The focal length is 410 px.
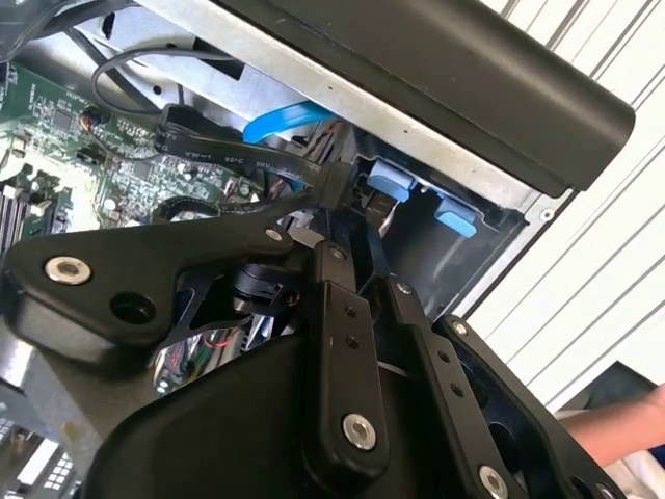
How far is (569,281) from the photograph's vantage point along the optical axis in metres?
0.359

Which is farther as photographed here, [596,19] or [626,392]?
[626,392]

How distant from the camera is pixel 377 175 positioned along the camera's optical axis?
0.505 ft

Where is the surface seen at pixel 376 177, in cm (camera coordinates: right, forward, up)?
(1.7, 15.3, 2.6)

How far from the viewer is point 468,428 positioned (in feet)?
0.251

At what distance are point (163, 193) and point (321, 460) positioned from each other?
287mm

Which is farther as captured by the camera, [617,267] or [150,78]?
[617,267]

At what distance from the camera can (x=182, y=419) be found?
0.061 m

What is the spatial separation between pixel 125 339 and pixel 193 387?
1.3cm

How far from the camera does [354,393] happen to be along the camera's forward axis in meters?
0.072

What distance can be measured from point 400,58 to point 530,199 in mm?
68

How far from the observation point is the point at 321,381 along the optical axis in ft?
0.236

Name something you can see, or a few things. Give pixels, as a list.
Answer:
- light blue cable (286,116)
- disk wire (330,187)
- flat black cable (223,155)

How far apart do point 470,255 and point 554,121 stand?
6.8 cm

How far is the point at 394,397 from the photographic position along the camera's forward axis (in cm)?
8.7

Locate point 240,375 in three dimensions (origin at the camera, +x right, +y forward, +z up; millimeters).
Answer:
(-16, 74, -23)

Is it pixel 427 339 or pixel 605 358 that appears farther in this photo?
pixel 605 358

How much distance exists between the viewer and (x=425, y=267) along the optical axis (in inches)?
8.67
